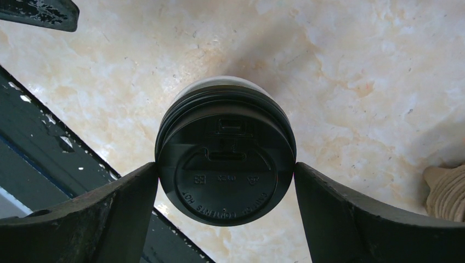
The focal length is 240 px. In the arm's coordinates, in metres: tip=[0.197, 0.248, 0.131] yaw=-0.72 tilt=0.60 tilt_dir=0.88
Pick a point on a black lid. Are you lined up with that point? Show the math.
Black lid: at (225, 148)
Going straight down, the gripper lands at: (226, 165)
Error right in the image ≈ 0.000 m
Error up in the image ≈ 0.017 m
Image right, in the arm's axes = (cos(yaw), sin(yaw)) = (cos(-0.72), sin(-0.72)) = (0.752, -0.659)
Image up, in the arm's axes = (-sin(yaw), cos(yaw)) = (0.659, 0.752)
Move = error right · image right + error up · image up = 0.000 · (0.752, -0.659) + 0.017 · (0.659, 0.752) = (0.011, 0.013) m
New position = tip + move = (0.197, 0.248) + (0.011, 0.013) = (0.208, 0.261) m
Distance to move = √(0.011² + 0.013²) = 0.017 m
Lined up (within 0.02 m)? 0.017 < 0.02, so yes
